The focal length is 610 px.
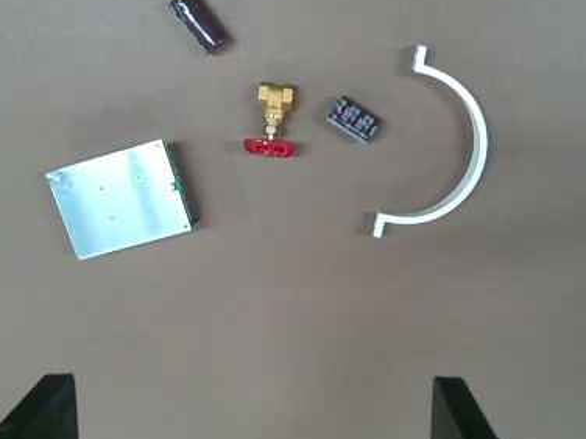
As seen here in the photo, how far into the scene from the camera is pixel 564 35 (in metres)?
0.585

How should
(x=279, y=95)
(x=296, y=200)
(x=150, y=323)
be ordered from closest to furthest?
(x=279, y=95) < (x=296, y=200) < (x=150, y=323)

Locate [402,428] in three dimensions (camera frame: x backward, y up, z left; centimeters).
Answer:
(-71.1, -24.1, -12.7)

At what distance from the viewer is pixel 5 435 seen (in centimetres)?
12.3

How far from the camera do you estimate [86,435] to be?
29.09 inches

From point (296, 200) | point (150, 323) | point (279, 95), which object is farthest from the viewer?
point (150, 323)

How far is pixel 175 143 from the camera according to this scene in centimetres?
63.8

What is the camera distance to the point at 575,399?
2.258 ft

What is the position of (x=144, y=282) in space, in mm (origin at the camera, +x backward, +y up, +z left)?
(-682, -70, 167)

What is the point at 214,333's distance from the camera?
2.275ft

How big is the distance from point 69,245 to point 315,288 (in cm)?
27.8

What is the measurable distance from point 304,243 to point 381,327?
12.8 cm

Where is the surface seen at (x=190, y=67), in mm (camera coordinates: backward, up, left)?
(-615, 157, 105)

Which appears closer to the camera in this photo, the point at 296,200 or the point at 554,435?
the point at 296,200

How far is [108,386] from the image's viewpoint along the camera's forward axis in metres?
0.720

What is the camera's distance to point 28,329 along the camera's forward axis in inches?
27.80

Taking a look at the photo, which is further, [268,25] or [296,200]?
[296,200]

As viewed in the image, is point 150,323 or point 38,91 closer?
point 38,91

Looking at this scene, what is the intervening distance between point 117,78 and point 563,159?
470 millimetres

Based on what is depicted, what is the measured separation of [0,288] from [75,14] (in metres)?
0.323

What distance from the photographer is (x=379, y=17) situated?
59.1 cm

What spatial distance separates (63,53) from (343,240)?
356 millimetres

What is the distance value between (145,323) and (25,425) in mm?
585
